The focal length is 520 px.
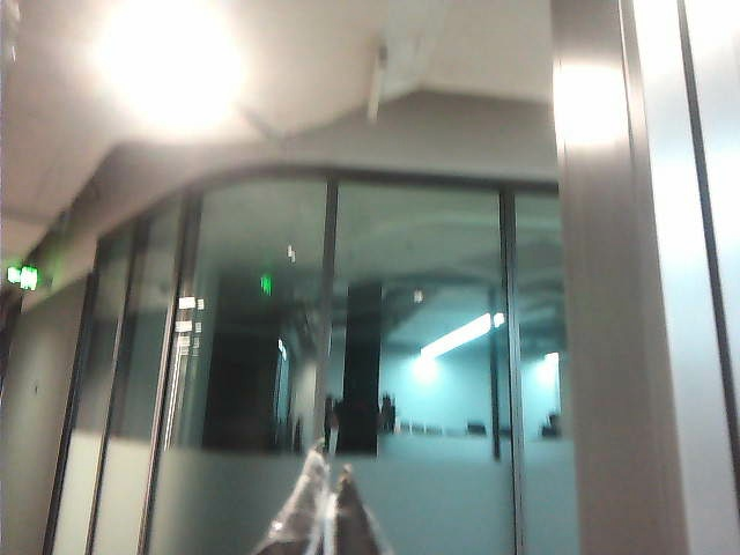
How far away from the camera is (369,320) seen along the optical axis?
9.172 ft

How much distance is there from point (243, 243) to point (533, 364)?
1686 mm

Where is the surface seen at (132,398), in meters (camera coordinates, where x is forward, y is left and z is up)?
(3.007, 1.410, -0.681)

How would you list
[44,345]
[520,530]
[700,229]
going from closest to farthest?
1. [700,229]
2. [520,530]
3. [44,345]

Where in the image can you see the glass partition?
(416, 347)

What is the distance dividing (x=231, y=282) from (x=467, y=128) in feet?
4.852

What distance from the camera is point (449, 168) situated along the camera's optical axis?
8.847 feet

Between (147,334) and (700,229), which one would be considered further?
(147,334)

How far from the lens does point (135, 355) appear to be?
3069mm

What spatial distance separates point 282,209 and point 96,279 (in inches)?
62.68

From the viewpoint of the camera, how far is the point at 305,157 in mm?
2566

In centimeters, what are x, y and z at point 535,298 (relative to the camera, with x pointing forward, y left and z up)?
(285.1, -84.7, -10.9)

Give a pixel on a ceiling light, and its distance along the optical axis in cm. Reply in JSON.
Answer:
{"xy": [168, 64], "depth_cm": 181.1}

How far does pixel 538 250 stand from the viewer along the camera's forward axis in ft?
9.511

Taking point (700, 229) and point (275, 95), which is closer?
point (700, 229)

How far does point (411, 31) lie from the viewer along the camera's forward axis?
65.14 inches

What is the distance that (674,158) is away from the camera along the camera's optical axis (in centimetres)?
24.8

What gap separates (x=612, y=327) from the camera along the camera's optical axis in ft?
0.904

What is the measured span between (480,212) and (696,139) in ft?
8.878
